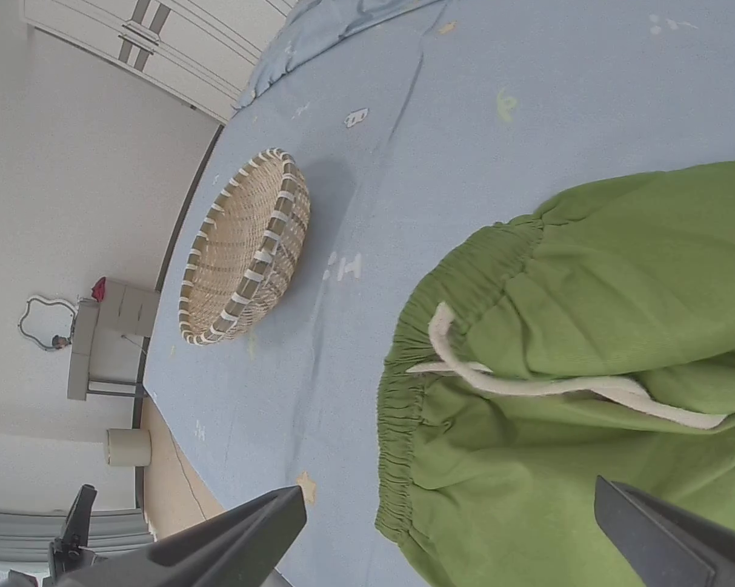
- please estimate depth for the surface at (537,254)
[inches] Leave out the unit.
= 5.2
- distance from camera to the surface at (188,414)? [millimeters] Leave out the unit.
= 575
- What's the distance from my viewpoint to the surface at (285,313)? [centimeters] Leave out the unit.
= 40.0
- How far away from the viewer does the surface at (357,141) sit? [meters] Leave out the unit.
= 0.413
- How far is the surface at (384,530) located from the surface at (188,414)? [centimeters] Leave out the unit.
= 52.6
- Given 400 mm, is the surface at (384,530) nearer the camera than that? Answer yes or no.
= Yes
